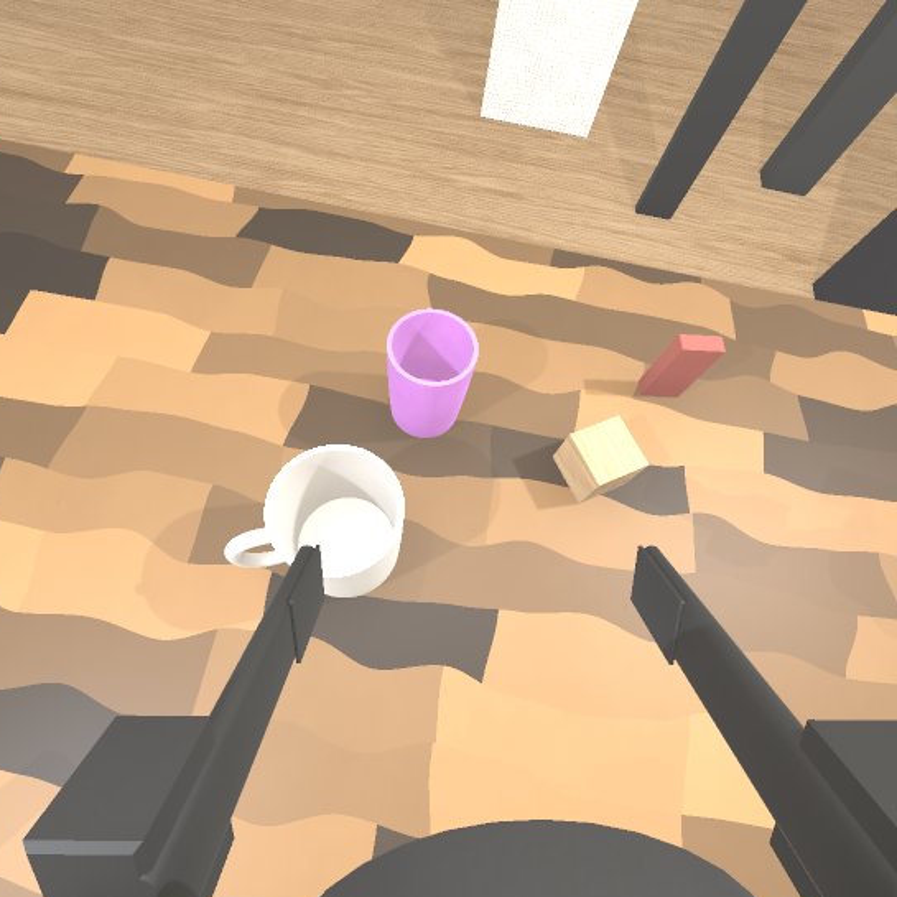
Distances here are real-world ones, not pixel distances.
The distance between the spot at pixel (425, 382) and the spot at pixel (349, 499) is 116 millimeters.
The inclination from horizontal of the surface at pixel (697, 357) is 88 degrees.
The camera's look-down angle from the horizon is 65 degrees.
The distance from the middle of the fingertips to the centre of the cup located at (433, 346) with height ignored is 185 millimeters.
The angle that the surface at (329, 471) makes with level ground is 90 degrees.
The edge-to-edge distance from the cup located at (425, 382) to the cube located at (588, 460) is 87 millimeters.
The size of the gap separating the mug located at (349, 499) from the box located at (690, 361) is 254 millimeters.
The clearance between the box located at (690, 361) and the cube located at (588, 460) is 65 millimeters.
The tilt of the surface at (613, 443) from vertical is 90 degrees.
